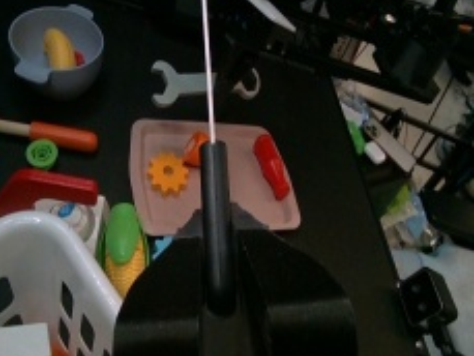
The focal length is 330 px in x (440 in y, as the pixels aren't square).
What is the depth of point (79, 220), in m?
0.298
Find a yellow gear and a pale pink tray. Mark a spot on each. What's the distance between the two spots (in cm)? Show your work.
Yellow gear: pixel (168, 174), depth ~ 40.8 cm
Pale pink tray: pixel (249, 189), depth ~ 44.0 cm
Difference in the image plane ~ 10.6 cm
Depth difference = 44.0 - 40.8 = 3.2 cm
Total distance = sqrt(difference in the image plane**2 + depth difference**2) = sqrt(10.6**2 + 3.2**2) = 11.1 cm
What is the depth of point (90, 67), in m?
0.400
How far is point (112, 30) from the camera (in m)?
0.531
